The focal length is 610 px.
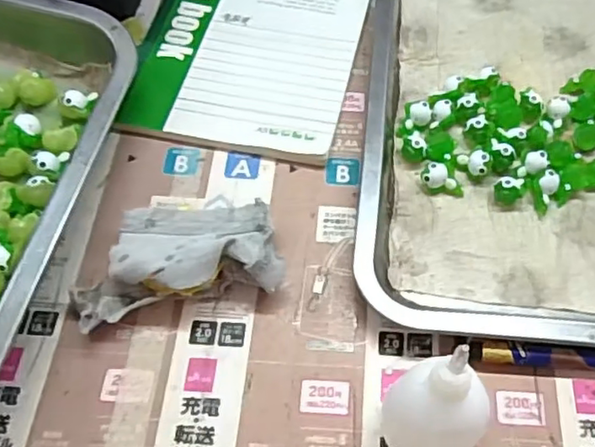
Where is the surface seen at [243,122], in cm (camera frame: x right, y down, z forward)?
(-3.2, -6.1, 37.9)

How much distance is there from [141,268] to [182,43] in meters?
0.18

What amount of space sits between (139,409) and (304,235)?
0.12 meters

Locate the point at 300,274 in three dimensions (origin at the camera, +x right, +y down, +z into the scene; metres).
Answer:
(0.003, 0.028, 0.327)

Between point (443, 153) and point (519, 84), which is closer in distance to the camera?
point (443, 153)

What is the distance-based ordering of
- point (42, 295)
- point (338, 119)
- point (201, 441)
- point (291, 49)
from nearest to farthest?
1. point (201, 441)
2. point (42, 295)
3. point (338, 119)
4. point (291, 49)

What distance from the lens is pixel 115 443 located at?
0.29m

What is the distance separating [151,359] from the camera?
1.009ft

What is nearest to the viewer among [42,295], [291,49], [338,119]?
[42,295]

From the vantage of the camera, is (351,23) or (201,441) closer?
(201,441)

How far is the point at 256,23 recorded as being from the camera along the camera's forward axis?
16.83 inches

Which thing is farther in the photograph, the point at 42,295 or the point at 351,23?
the point at 351,23

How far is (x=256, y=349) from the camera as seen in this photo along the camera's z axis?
1.010 ft

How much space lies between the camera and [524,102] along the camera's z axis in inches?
14.61

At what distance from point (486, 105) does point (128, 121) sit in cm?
22.1

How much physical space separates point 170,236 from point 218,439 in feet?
0.34

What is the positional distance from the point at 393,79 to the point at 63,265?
0.23 m

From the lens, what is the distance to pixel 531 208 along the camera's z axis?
1.123 ft

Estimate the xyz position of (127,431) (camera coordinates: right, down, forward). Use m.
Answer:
(-0.078, 0.097, 0.290)

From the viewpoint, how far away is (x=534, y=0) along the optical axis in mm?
436

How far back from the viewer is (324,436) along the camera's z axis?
281 mm

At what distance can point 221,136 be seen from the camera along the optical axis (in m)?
0.38

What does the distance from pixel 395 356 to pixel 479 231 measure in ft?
0.29
